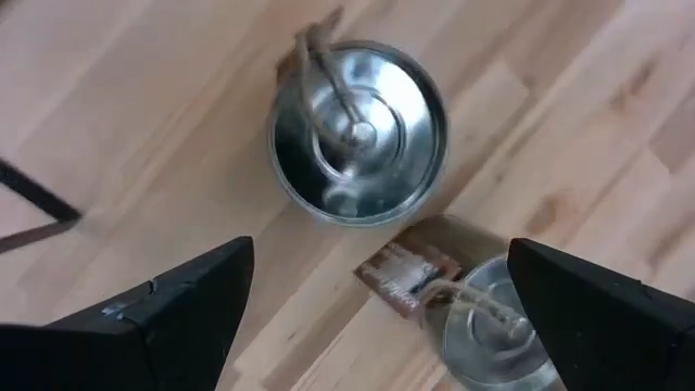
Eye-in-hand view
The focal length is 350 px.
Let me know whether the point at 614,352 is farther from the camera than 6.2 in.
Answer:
No
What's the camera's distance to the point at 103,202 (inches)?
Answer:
The point at 103,202 sits about 8.8 in away.
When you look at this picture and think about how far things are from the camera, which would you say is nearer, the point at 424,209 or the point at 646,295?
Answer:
The point at 646,295 is in front.
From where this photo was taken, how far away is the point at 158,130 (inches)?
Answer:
The point at 158,130 sits about 8.8 in away.
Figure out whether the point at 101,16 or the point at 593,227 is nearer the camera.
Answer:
Pretty sure it's the point at 101,16.
